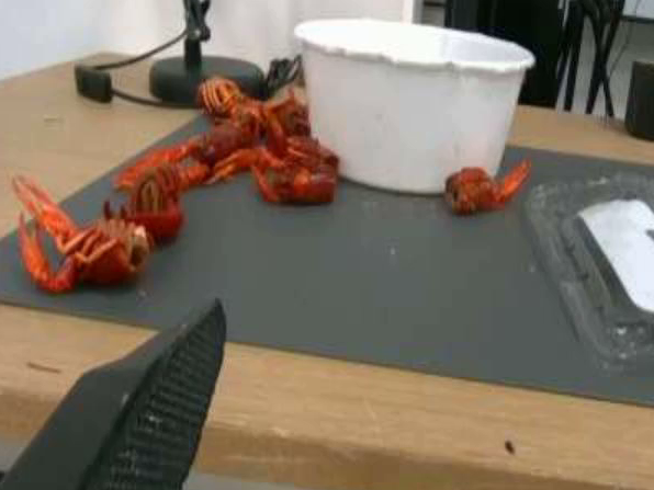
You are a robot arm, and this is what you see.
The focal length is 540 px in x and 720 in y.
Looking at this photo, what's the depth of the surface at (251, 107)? 564 mm, roughly.
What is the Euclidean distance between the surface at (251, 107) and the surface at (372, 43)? It's about 143 mm.
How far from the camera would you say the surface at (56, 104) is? The surface at (56, 104) sits about 649 mm away.
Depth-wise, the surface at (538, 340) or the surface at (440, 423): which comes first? The surface at (440, 423), I think.
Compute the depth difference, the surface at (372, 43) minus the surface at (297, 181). About 168 mm further away.
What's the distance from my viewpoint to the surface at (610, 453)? Looks like 225 mm.
